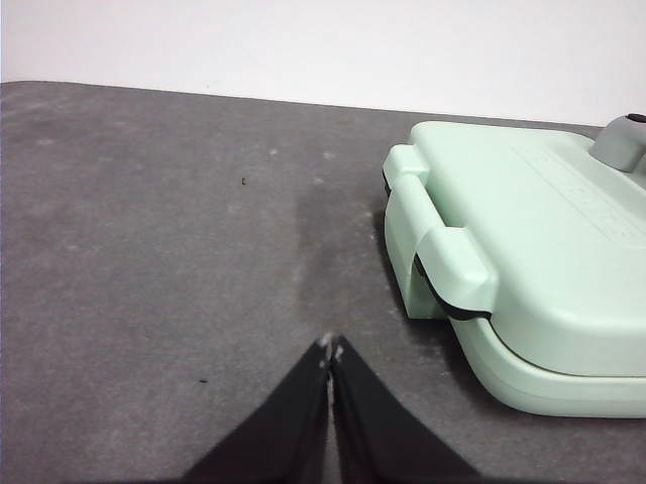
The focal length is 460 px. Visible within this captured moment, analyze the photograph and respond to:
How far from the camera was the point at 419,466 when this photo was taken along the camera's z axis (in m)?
0.067

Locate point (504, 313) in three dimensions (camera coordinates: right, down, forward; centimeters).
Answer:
(8.2, 3.3, 21.7)

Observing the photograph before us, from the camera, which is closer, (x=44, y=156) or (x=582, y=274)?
(x=582, y=274)

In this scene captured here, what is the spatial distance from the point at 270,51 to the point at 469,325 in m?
0.536

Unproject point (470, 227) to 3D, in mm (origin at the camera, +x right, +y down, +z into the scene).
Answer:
(79, -9, 259)

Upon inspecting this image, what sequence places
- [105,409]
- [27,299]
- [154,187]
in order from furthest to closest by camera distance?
1. [154,187]
2. [27,299]
3. [105,409]

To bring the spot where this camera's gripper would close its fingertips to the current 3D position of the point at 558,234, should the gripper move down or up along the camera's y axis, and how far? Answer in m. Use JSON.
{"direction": "up", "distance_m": 0.034}

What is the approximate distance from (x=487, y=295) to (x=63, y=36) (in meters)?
0.649

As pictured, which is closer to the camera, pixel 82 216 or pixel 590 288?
pixel 590 288

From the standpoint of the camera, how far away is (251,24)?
2.052ft

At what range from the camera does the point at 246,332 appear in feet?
0.931

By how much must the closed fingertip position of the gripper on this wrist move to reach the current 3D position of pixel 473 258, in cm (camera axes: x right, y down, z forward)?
(7.3, -2.1, 11.3)

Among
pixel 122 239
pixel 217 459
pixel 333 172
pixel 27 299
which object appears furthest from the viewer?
pixel 333 172

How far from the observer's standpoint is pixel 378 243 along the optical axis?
38.5 centimetres

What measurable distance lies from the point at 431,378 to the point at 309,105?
505mm

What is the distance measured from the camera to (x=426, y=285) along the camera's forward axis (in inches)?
11.13

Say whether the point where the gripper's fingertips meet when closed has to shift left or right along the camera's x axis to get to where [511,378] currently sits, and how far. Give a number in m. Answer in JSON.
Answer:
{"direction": "right", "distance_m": 0.084}

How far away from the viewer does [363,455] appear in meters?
0.072

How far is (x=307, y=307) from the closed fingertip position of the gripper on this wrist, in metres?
0.187

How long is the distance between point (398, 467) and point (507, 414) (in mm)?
214

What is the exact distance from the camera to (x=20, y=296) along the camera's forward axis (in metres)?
0.288

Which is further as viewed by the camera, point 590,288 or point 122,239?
point 122,239

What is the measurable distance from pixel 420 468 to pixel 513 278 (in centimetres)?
16.8

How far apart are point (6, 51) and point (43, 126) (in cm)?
20.0

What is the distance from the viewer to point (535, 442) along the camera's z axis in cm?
24.0

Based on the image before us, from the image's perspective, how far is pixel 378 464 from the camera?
0.068 meters

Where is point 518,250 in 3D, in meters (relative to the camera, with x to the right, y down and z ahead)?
(0.095, 0.004, 0.232)
